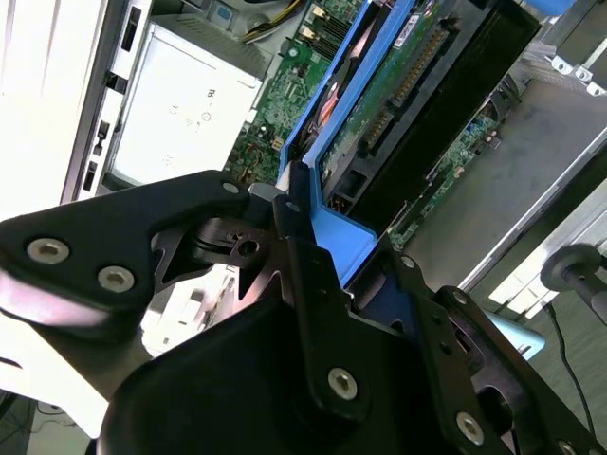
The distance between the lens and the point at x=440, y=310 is 101 millimeters.
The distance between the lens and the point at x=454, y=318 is 114 millimeters.
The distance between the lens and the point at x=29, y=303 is 62 millimeters.
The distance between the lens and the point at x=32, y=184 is 464 millimeters.
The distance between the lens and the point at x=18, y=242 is 65 millimeters.
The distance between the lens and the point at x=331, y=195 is 136 millimeters.
